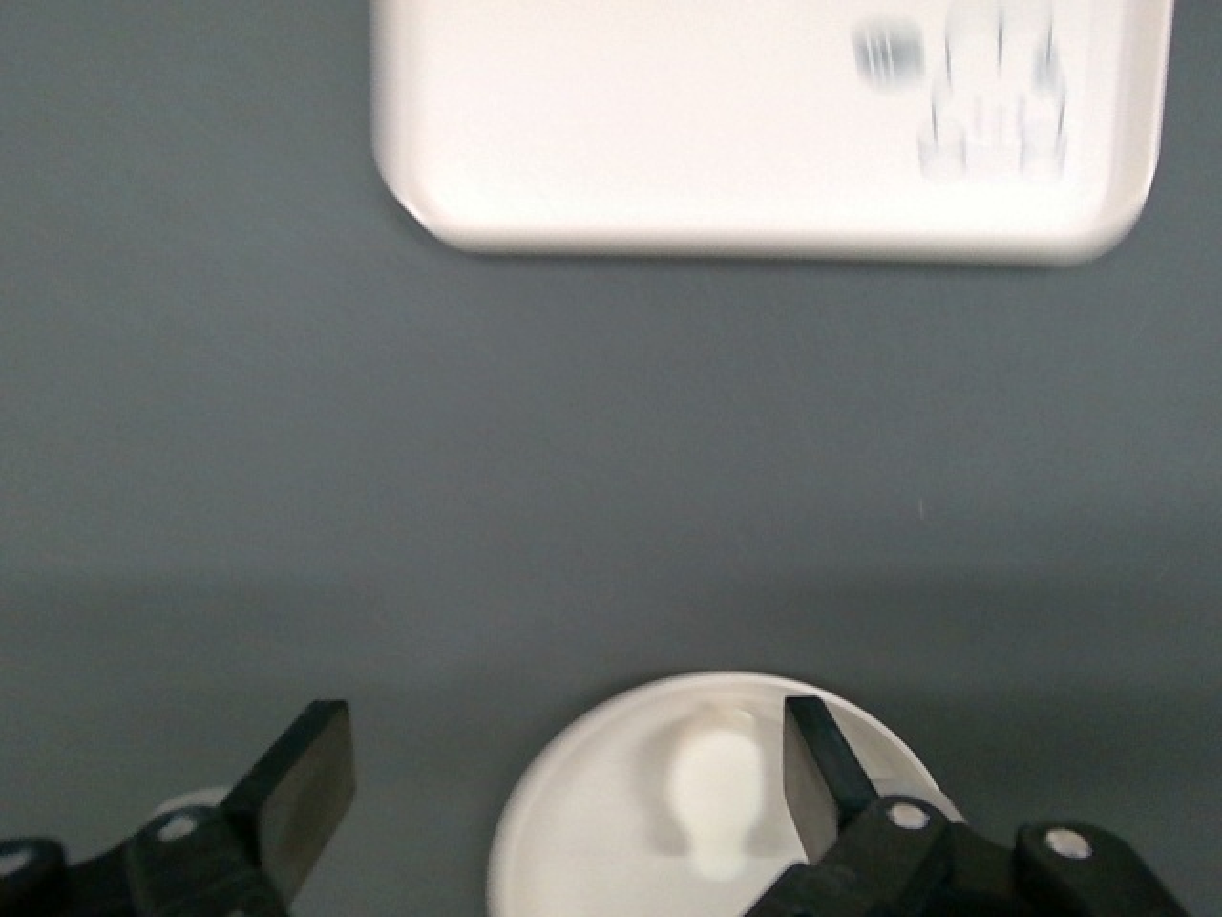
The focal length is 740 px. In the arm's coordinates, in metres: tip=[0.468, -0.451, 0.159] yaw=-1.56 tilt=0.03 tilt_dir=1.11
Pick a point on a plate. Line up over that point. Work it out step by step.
Plate: at (631, 812)
Spot straight below the gripper: (602, 581)
Error right in the image ≈ 0.011 m
Error up in the image ≈ -0.101 m
Image right, in the arm's axes = (cos(yaw), sin(yaw)) = (cos(-1.56), sin(-1.56)) = (0.011, -1.000)
Image up, in the arm's axes = (-sin(yaw), cos(yaw)) = (1.000, 0.011)
Move = error right × image right + error up × image up = 0.011 × (0.011, -1.000) + (-0.101) × (1.000, 0.011) = (-0.101, -0.012) m
Target = tip + move = (0.468, -0.451) + (-0.101, -0.012) = (0.367, -0.463) m
Length of the move = √((-0.101)² + (-0.012)²) = 0.102 m
Already lined up (within 0.02 m)? 0.102 ≥ 0.02, so no
